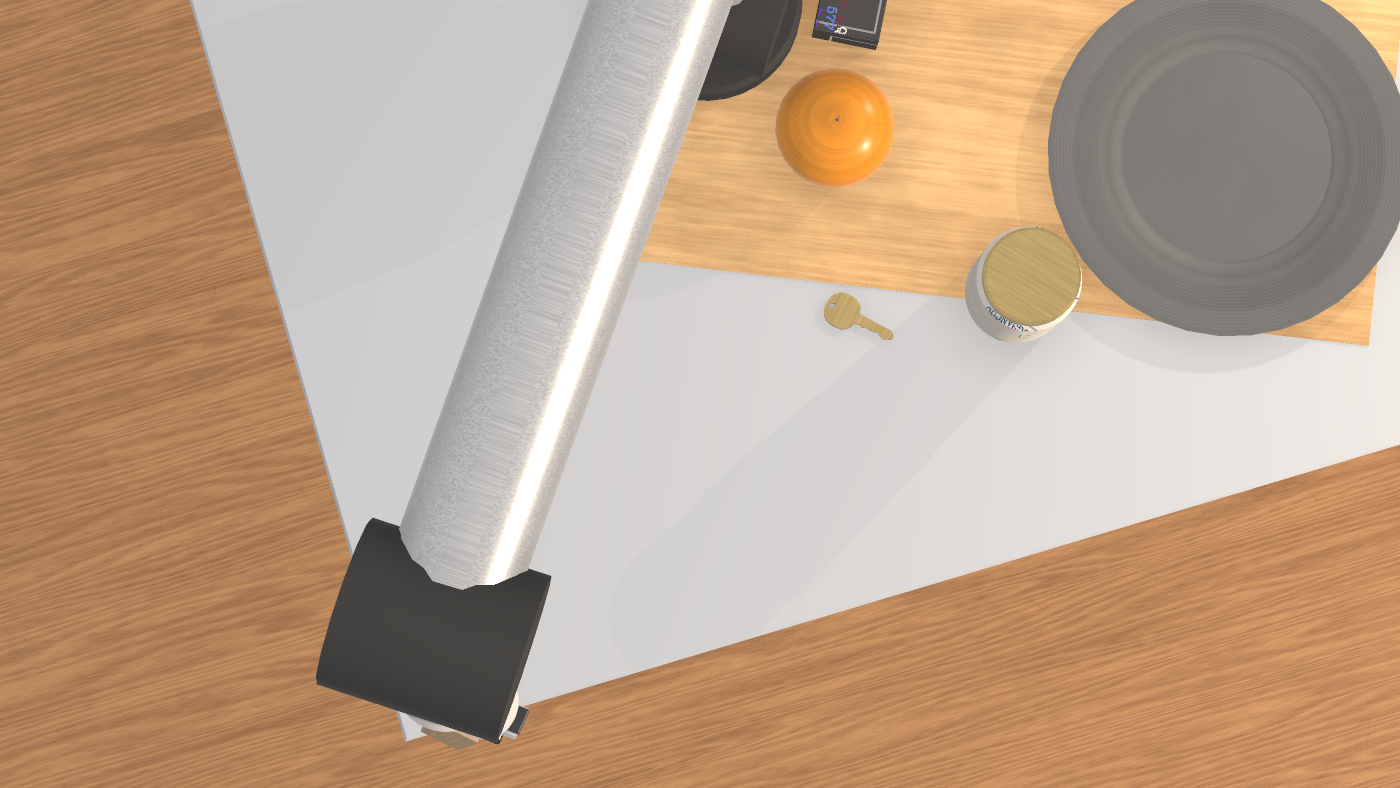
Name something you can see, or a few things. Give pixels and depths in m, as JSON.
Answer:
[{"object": "key", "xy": [851, 315], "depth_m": 2.427}]

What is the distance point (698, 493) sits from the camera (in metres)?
2.420

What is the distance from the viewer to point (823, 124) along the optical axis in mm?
2363

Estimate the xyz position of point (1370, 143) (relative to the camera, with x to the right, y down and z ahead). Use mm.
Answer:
(468, -175, 2431)

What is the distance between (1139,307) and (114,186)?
116.1 centimetres

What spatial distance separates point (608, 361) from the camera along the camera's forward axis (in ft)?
7.960

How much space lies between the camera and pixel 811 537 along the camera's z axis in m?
2.419

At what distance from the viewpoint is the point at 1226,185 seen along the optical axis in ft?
7.989

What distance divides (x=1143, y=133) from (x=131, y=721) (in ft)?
3.948

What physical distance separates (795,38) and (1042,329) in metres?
0.284

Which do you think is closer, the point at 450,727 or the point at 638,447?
the point at 450,727

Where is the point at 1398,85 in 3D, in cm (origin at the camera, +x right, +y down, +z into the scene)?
(49.1, -21.7, 244.7)

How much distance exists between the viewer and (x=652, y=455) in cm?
242.2

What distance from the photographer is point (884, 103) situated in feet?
7.819

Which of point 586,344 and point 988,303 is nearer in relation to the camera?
point 586,344

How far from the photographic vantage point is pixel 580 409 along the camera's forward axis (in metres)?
2.015

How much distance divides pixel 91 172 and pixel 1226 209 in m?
1.208
